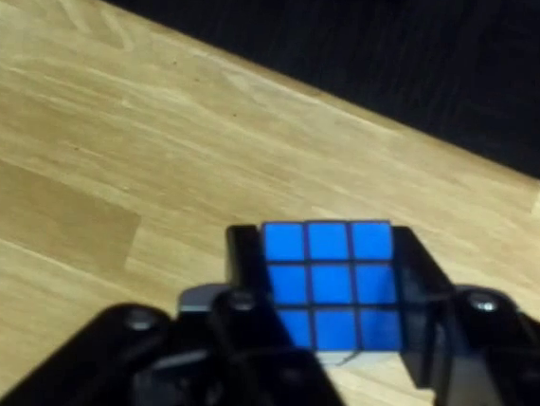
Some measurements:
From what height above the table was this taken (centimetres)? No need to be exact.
It's 26 centimetres up.

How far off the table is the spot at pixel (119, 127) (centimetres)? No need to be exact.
It's 0 centimetres up.

